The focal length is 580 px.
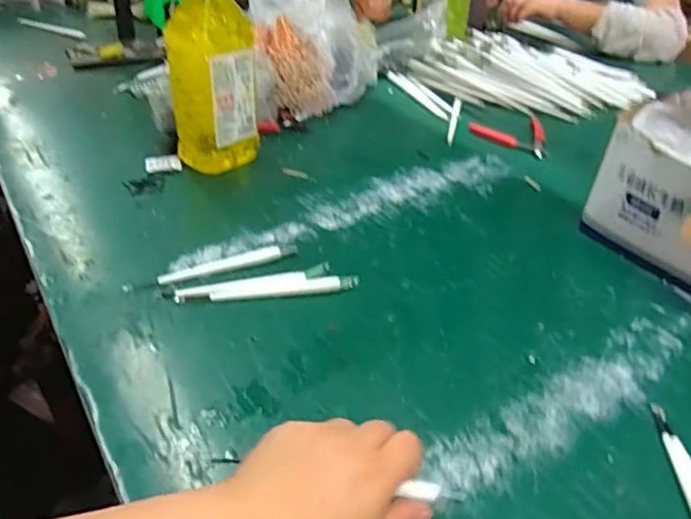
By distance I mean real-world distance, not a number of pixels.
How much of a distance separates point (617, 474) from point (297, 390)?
0.731ft

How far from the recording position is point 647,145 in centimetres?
51.1

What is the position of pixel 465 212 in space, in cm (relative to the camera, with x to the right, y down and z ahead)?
(13.2, -5.2, 64.2)

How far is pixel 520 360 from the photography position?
0.464 meters

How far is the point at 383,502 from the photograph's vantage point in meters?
0.308

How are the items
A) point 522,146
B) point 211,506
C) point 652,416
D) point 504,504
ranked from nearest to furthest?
point 211,506 < point 504,504 < point 652,416 < point 522,146

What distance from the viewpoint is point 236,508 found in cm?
28.4

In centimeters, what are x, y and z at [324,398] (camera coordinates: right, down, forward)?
(-1.5, 10.1, 42.4)

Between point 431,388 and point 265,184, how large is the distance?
0.346 m

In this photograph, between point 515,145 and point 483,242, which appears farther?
point 515,145

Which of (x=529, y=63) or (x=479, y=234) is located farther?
(x=529, y=63)

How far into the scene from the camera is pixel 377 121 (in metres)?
0.842

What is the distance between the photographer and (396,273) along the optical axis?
54.6cm

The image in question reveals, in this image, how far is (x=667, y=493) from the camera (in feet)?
1.210

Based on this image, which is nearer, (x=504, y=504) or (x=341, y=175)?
(x=504, y=504)

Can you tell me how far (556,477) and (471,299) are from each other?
18.0 centimetres

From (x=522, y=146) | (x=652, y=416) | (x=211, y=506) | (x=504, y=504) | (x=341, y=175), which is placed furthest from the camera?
(x=522, y=146)

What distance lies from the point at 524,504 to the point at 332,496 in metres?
0.139

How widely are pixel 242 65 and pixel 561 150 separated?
16.78 inches

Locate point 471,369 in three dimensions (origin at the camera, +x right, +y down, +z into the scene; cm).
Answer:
(9.8, 8.5, 45.2)

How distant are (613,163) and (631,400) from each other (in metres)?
0.232

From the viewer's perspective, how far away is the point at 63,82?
3.041 feet

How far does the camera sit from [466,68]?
94.0 centimetres
